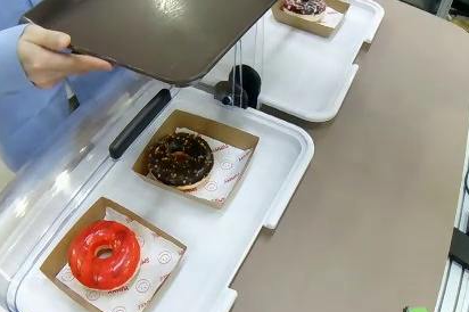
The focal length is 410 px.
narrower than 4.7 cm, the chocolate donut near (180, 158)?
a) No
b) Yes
a
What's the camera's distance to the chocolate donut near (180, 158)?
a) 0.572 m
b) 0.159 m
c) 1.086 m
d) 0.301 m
a
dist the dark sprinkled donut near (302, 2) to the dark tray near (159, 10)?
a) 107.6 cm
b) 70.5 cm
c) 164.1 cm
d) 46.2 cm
d
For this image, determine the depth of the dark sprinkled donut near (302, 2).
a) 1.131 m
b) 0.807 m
b
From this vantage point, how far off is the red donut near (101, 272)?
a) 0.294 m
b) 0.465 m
b
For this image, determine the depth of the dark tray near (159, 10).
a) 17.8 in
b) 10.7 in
a
